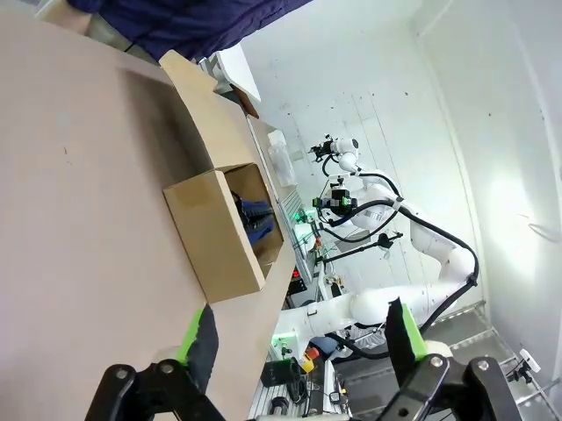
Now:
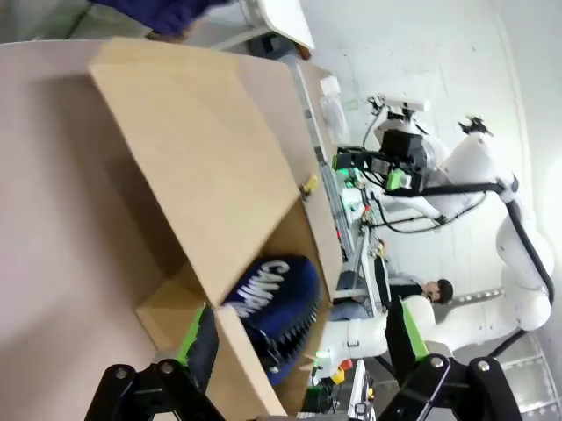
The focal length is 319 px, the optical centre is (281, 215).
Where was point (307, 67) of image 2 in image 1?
[256, 121]
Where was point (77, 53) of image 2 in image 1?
[136, 62]
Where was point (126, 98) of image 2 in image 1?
[175, 76]
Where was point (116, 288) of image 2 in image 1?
[156, 175]
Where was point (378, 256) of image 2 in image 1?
[334, 283]
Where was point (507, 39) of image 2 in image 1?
[436, 79]
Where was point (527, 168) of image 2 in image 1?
[468, 194]
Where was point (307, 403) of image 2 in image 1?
[277, 373]
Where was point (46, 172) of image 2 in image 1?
[128, 108]
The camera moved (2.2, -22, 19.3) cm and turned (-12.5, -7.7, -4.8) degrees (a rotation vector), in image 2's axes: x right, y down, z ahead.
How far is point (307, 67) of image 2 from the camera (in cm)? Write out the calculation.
In image 1: (256, 121)
Lens distortion: too large to triangulate
Depth by eye ≈ 173.6 cm
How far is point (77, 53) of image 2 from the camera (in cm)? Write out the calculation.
In image 1: (136, 62)
Lens distortion: too large to triangulate
Depth by eye ≈ 21.2 cm
